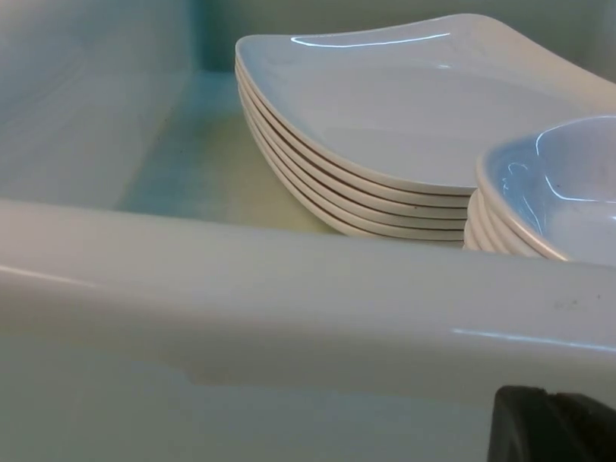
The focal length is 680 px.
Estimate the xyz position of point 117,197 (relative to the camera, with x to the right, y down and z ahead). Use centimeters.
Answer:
(-10.9, -1.9, 39.1)

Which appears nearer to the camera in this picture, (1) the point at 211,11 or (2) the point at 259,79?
(2) the point at 259,79

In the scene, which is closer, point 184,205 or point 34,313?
point 34,313

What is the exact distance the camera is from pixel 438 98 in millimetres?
460

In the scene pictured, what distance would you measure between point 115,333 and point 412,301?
0.05 m

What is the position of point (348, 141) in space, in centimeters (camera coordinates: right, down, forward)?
(2.3, -5.1, 39.7)

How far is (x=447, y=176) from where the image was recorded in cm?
37.4

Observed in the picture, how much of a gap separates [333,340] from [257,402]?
48 mm

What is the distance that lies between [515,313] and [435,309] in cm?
1.3

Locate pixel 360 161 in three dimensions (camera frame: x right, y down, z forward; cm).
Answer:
(2.9, -3.8, 37.9)

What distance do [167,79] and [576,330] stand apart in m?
0.41

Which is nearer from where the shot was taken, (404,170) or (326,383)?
(326,383)

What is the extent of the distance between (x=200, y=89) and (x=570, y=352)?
1.561ft

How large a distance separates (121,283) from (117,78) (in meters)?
0.28

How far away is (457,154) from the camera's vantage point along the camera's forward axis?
15.59 inches

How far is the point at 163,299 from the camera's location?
0.12 meters

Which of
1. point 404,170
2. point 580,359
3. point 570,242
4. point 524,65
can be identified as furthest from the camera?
point 524,65

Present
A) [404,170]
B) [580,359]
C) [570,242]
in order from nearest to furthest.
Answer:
1. [580,359]
2. [570,242]
3. [404,170]

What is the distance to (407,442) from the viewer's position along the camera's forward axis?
155 millimetres

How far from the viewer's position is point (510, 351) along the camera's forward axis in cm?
11.1

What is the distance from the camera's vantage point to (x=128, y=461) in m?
0.18

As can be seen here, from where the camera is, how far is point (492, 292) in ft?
0.39

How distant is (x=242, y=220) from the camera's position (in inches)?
15.56
